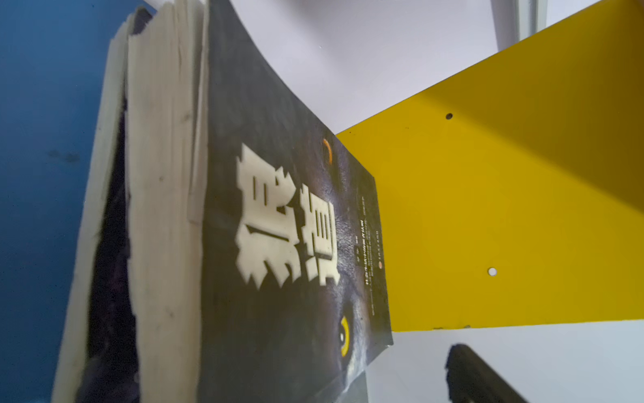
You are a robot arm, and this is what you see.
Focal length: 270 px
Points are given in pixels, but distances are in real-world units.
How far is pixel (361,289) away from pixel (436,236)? around 9.0cm
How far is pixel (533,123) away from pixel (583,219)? around 7.1cm
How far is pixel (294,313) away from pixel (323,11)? around 38.1cm
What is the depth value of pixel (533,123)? around 20.3cm
